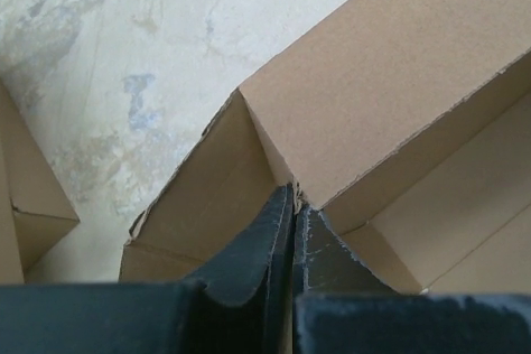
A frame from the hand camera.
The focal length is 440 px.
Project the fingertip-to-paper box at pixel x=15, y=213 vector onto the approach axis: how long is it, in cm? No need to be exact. Around 8 cm.
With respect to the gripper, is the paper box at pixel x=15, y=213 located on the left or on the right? Left.
